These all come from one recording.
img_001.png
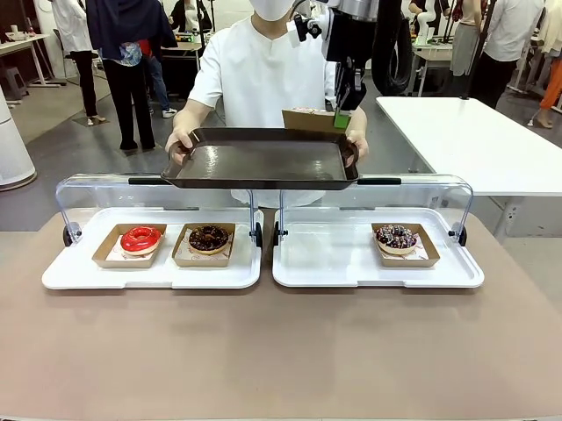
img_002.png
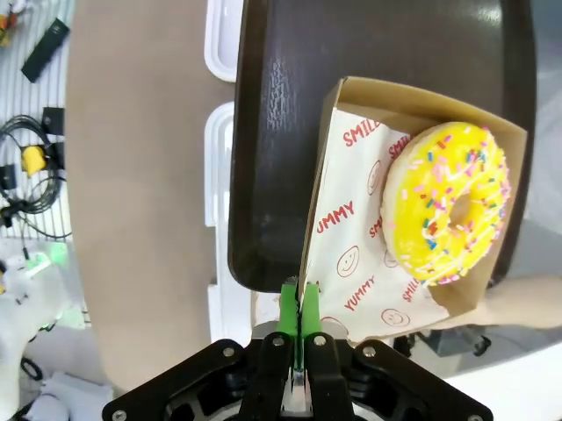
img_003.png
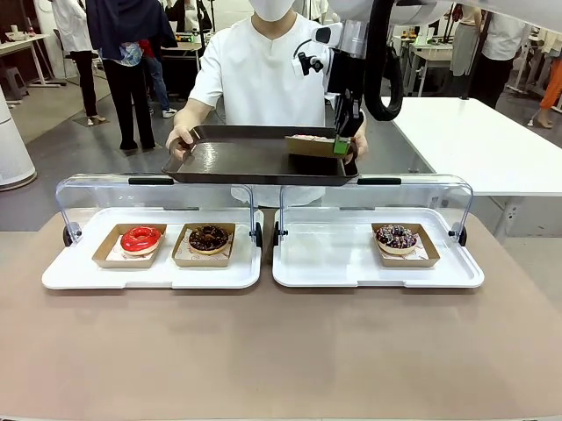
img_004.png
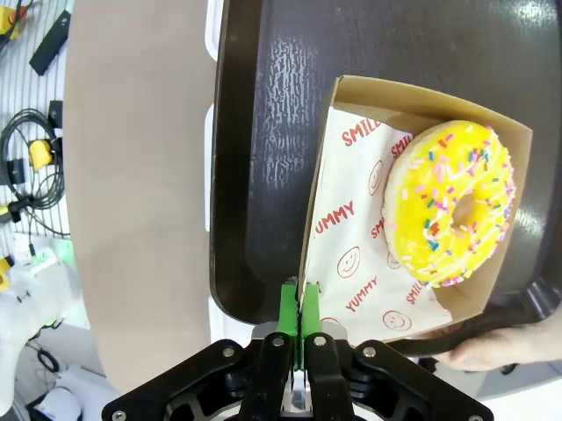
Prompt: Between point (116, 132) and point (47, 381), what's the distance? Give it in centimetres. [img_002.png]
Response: 195.6 centimeters

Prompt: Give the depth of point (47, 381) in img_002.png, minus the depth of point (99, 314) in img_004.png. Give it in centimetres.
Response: 93.6 centimeters

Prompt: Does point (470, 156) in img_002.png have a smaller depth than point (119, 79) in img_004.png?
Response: Yes

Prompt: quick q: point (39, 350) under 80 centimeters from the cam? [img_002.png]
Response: No

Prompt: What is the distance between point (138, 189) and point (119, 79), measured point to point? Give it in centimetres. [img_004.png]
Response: 16.4 centimeters

